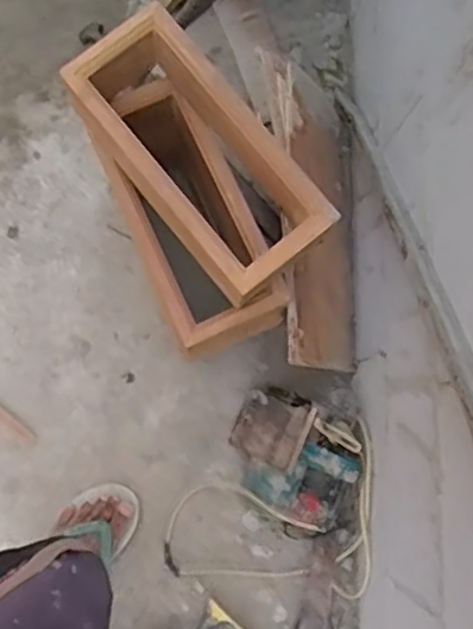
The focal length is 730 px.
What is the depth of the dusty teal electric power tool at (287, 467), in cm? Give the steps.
Opposite edges: (234, 424), (356, 485)
Actual span parallel to the image plane: about 21.5 cm
Apparent span = sqrt((356 - 234)^2 + (485 - 424)^2) = 136 px
Distance from the camera = focal length * actual span / apparent span = 730 * 21.5 / 136 = 115.4 cm
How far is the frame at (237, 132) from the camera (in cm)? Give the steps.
Opposite edges: (98, 41), (288, 263)
Actual span parallel to the image plane: about 35.5 cm
Apparent span = sqrt((288 - 98)^2 + (263 - 41)^2) = 292 px
Distance from the camera = focal length * actual span / apparent span = 730 * 35.5 / 292 = 88.8 cm
